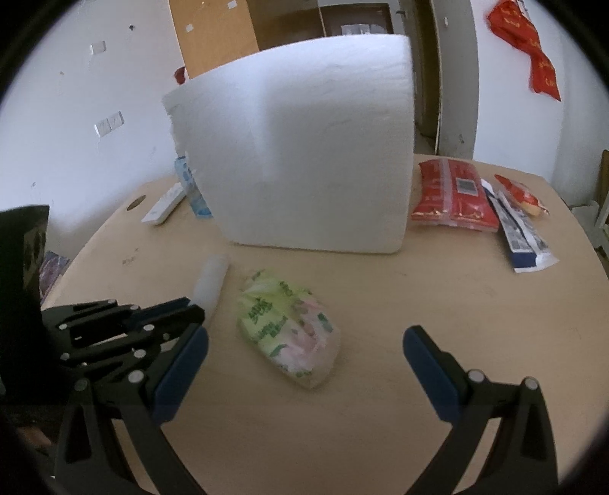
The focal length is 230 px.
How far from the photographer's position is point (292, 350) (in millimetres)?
123

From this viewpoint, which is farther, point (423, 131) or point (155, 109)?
point (423, 131)

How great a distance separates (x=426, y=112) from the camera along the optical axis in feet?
6.57

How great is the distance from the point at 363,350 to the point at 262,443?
8.7 cm

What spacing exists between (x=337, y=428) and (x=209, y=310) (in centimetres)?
12.8

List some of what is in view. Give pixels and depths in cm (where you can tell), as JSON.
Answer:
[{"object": "blue-white packet", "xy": [521, 232]}, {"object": "foam strip", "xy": [211, 279], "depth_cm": 19.0}, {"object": "tissue pack", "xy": [289, 327], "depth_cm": 13.2}]

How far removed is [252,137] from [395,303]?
0.15 metres

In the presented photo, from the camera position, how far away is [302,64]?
9.1cm

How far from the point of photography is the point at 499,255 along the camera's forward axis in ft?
0.52

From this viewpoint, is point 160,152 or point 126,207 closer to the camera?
point 126,207

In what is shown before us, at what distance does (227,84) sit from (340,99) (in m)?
0.07

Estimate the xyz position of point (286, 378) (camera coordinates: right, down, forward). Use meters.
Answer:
(-0.012, 0.075, 0.133)

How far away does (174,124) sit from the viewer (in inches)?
5.36

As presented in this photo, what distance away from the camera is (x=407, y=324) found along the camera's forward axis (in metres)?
0.14

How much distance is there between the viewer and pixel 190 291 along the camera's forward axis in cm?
20.1

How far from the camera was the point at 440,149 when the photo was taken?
1710mm

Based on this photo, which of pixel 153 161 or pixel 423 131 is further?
pixel 423 131

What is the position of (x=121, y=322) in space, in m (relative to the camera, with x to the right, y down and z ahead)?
(-0.128, 0.045, 0.122)
